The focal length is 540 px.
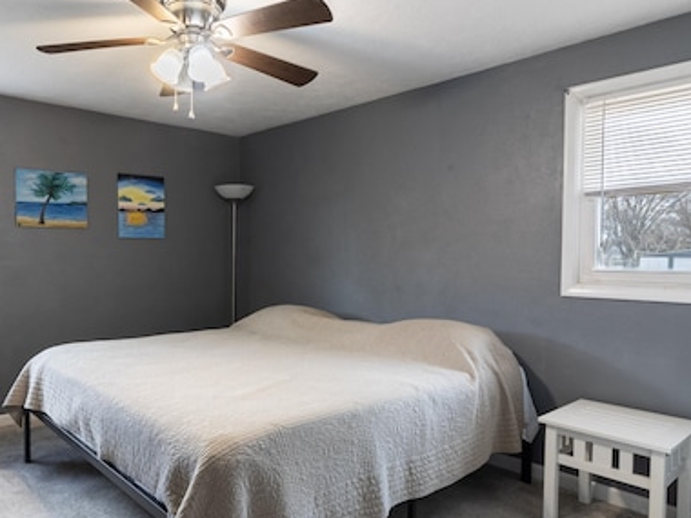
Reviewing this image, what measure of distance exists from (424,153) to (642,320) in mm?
1597

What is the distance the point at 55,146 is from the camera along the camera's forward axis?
3.76 meters

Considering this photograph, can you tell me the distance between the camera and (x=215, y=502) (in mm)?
1551

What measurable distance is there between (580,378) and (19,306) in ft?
11.9

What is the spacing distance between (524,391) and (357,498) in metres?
1.40

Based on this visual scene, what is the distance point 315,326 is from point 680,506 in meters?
2.11

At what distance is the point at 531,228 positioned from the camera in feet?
10.7

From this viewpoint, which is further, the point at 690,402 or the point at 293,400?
the point at 690,402

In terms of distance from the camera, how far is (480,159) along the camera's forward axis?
347cm

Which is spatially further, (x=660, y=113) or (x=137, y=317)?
(x=137, y=317)

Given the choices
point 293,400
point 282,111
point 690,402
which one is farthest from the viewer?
point 282,111

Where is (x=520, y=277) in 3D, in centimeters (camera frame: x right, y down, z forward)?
(97, 12, 330)

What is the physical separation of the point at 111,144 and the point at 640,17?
135 inches

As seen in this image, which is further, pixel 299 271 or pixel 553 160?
pixel 299 271

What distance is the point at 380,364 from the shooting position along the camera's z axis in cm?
290

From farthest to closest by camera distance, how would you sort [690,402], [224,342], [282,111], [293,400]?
[282,111] → [224,342] → [690,402] → [293,400]

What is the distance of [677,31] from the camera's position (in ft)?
9.36

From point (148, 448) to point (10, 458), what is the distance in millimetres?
1760

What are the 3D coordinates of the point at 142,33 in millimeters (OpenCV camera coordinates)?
(-1034, -1138, 2653)

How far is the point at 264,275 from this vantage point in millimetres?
4801

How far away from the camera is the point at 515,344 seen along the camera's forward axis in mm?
3294

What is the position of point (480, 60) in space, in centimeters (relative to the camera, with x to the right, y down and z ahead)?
(73, -111, 330)

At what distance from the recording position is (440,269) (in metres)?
3.64
